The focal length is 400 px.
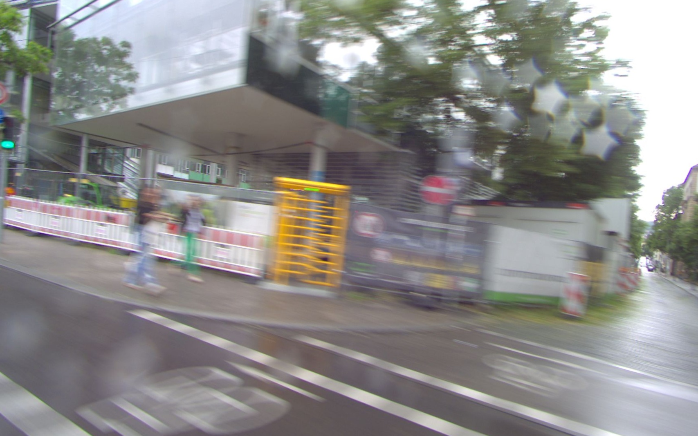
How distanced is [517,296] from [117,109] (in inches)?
578

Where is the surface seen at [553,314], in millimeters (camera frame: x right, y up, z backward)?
(5185, -2366, -9905)

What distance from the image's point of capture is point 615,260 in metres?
14.7

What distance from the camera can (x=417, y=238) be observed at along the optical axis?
30.0ft

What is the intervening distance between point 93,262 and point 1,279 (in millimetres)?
2402

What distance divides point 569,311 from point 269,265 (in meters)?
7.63

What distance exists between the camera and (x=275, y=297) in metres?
7.73

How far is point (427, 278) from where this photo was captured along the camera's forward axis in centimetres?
919

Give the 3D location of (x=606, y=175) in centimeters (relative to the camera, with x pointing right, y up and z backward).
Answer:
(1133, 178, -1736)

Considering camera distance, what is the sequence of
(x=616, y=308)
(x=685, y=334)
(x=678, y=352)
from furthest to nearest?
(x=616, y=308) > (x=685, y=334) > (x=678, y=352)

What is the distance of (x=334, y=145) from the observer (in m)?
17.0

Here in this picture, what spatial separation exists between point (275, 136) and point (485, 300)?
34.3ft

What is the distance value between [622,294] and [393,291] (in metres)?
14.4

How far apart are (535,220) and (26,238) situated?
1548 centimetres

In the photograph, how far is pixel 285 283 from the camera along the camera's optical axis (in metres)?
8.81

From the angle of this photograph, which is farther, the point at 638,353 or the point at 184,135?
the point at 184,135

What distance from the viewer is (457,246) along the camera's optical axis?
8863mm

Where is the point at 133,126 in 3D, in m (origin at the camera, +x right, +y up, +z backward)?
(-8.65, 3.54, -16.88)

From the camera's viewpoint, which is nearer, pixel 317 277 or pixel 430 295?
pixel 430 295

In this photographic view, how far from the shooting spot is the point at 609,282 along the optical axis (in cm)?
1422

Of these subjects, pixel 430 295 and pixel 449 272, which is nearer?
pixel 449 272

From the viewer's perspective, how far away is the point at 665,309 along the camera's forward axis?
52.1 ft

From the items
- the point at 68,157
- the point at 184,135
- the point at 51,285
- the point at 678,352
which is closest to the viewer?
the point at 51,285
